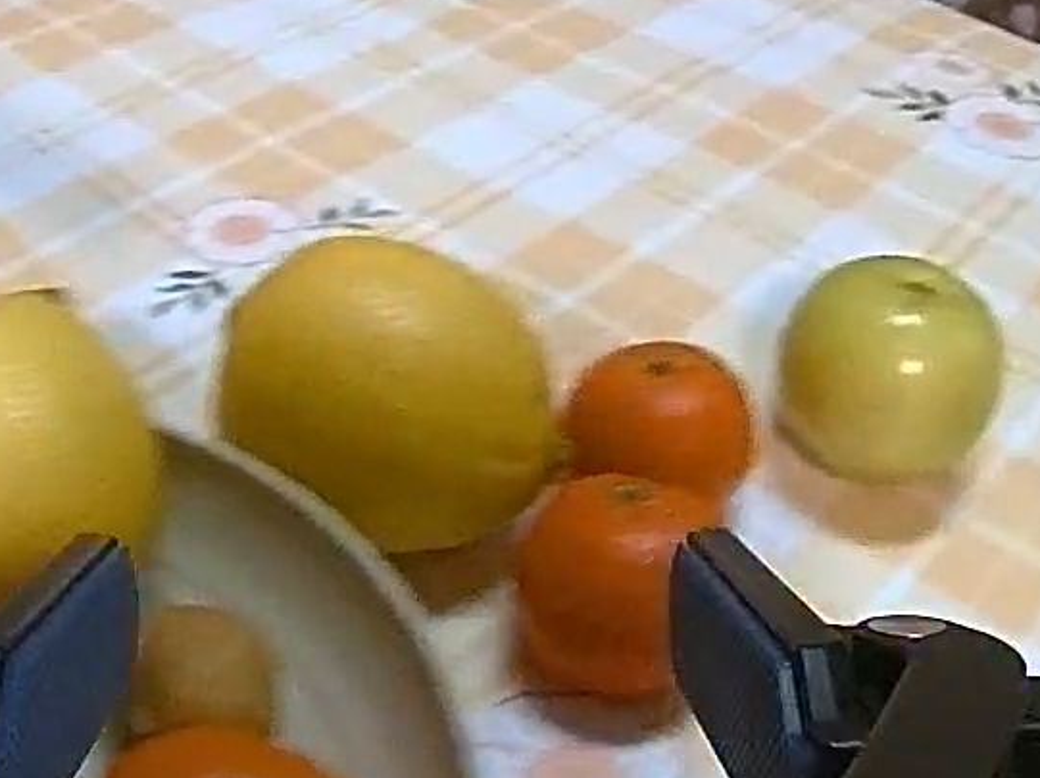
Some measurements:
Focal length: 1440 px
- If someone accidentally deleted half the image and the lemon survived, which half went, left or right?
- Right
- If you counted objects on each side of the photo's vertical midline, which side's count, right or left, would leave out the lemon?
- Right
